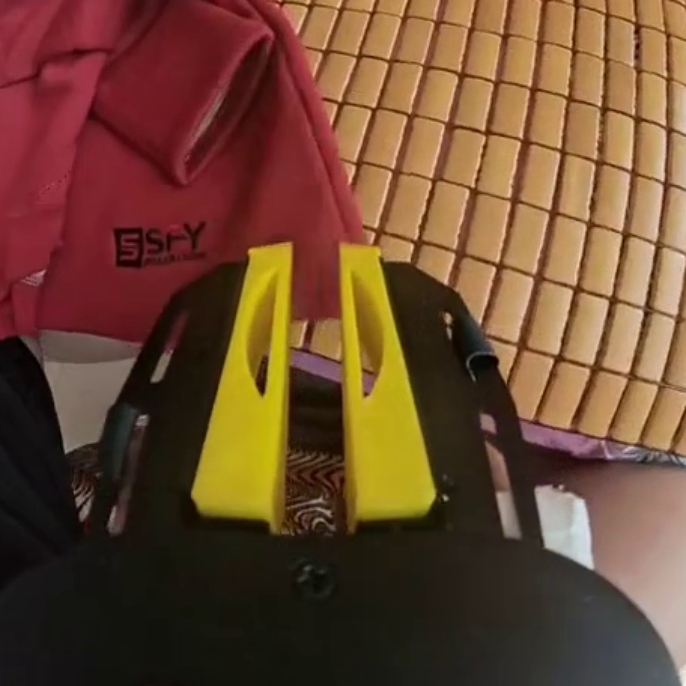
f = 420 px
Q: How far from the camera would you say the point at [646, 327] is in centimetres?
A: 21.3 centimeters
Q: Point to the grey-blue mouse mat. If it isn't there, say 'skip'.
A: skip
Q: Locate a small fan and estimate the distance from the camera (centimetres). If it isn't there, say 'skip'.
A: skip
